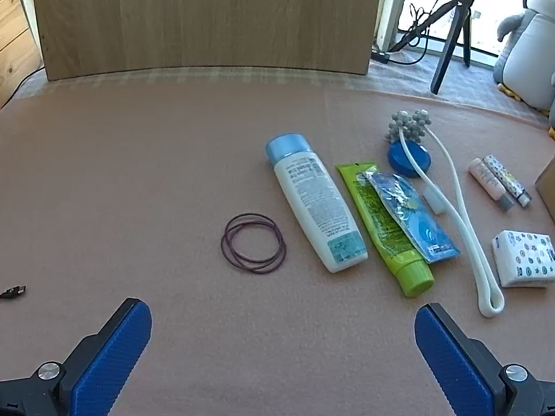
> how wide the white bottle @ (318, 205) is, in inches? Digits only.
1.7
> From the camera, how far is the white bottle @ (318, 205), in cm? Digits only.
27.3
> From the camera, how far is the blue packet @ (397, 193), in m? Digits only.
0.295
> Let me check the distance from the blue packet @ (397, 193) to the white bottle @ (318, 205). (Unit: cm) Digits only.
8.3
